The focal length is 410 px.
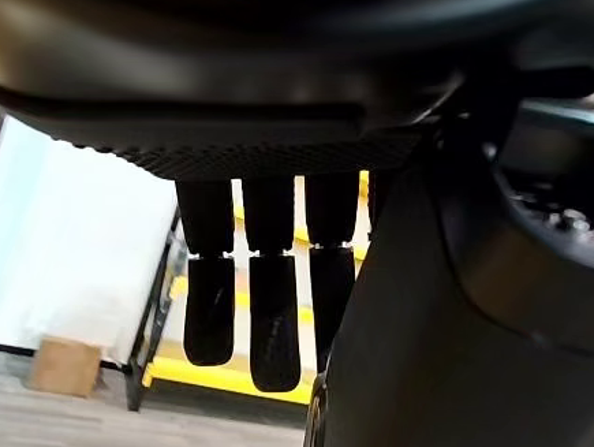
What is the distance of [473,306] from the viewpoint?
2.27 inches

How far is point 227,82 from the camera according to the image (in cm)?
5.5

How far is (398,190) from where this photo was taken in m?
0.069

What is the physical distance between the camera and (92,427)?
1281mm

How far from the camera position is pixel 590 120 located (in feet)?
0.183

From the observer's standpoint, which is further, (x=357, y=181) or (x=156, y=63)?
(x=357, y=181)

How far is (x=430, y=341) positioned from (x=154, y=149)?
0.055 metres

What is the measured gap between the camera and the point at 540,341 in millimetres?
56

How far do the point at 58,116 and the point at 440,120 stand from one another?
5.7cm

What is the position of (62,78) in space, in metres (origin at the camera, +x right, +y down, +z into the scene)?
(-0.032, -0.020, 0.054)

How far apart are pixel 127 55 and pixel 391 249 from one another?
0.049m

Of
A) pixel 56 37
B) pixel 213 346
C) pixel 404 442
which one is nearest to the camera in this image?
pixel 56 37

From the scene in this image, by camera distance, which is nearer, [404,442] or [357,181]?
[404,442]

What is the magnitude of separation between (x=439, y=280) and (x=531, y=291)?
1.2cm

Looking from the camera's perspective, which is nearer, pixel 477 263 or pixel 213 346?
pixel 477 263

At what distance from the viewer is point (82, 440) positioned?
1.196 m

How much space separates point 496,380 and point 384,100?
4.3cm

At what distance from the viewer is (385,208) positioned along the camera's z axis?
7.2 cm

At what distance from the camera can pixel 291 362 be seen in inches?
5.47

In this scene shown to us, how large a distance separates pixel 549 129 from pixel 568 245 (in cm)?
1.6

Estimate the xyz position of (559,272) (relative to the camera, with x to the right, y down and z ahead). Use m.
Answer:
(0.032, 0.006, 0.052)

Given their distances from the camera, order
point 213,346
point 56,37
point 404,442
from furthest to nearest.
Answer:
1. point 213,346
2. point 404,442
3. point 56,37

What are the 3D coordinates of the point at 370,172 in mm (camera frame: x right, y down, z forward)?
(19, -13, 112)
